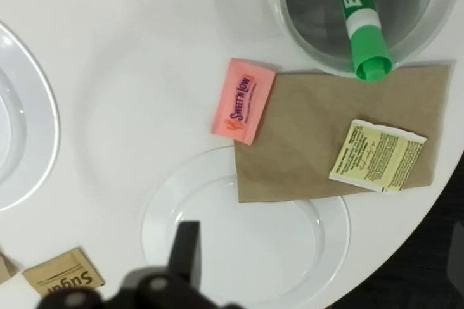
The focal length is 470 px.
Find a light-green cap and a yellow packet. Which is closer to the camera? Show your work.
Light-green cap: at (369, 49), depth: about 22.3 cm
Yellow packet: at (381, 151), depth: about 37.9 cm
Depths: 22.3 < 37.9
Answer: light-green cap
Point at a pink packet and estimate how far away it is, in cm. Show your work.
Position in the image: (248, 79)
Edges: (230, 137), (253, 65)
Apparent span = sqrt((253 - 230)^2 + (137 - 65)^2) = 76 px
Actual span: about 5.9 cm
Depth = focal length * actual span / apparent span = 470 * 5.9 / 76 = 36.5 cm
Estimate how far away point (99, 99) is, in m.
0.36
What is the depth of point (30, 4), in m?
0.32
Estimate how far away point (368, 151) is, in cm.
37.9
